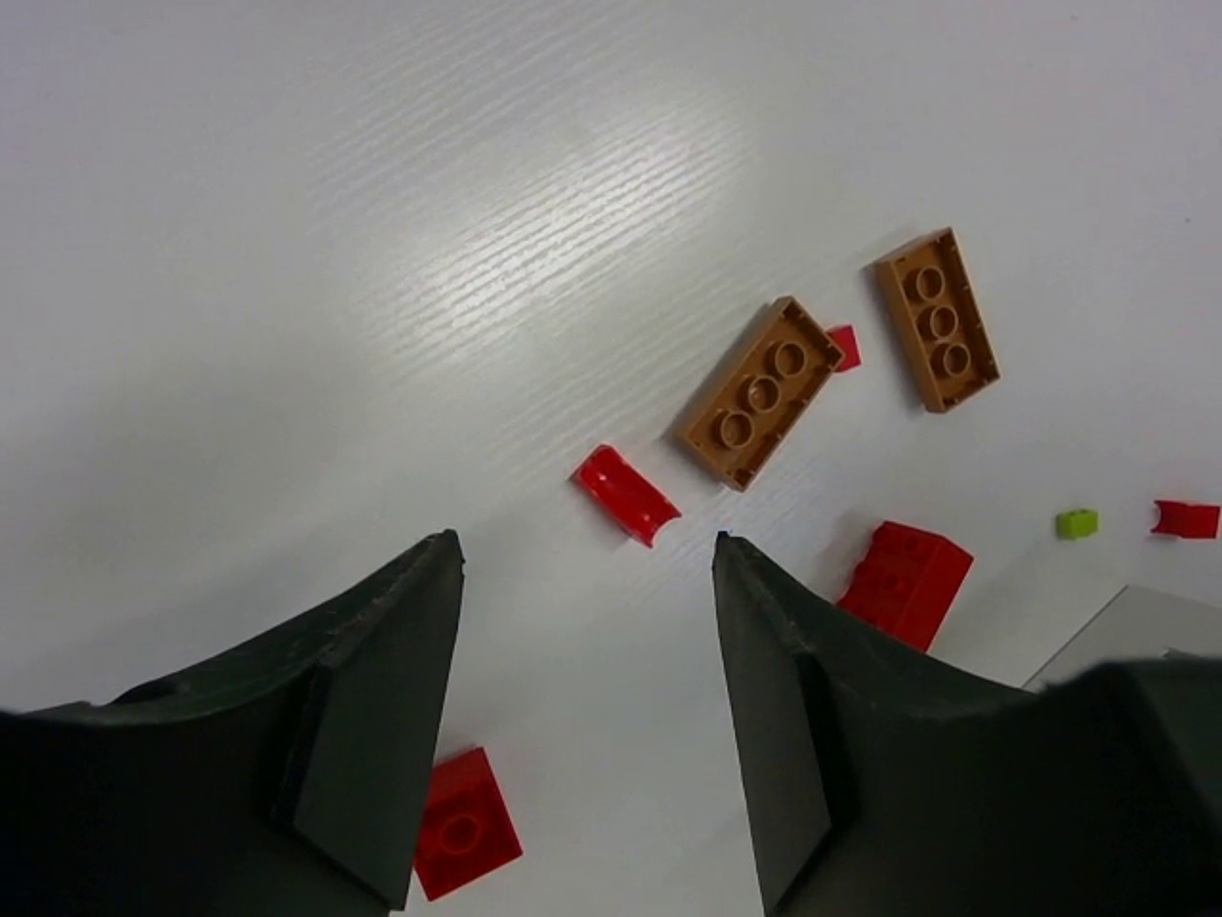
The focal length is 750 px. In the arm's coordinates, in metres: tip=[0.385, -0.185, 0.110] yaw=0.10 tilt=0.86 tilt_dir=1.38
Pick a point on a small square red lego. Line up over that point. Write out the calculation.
Small square red lego: pixel (468, 839)
Where the gripper would land: (498, 500)
Offset right in the picture ≈ -0.013 m
Offset up in the picture ≈ -0.104 m
Picture right, in the arm's axes = (cos(yaw), sin(yaw)) = (cos(0.10), sin(0.10)) = (0.995, 0.100)
Picture up, in the arm's axes = (-sin(yaw), cos(yaw)) = (-0.100, 0.995)
Move = offset right · picture right + offset up · picture up = -0.013 · (0.995, 0.100) + (-0.104) · (-0.100, 0.995) = (-0.003, -0.105) m
New position = tip + move = (0.385, -0.185) + (-0.003, -0.105) = (0.382, -0.290) m
Distance to move = √((-0.003)² + (-0.105)²) = 0.105 m
Already lined up (within 0.02 m)? 0.105 ≥ 0.02, so no
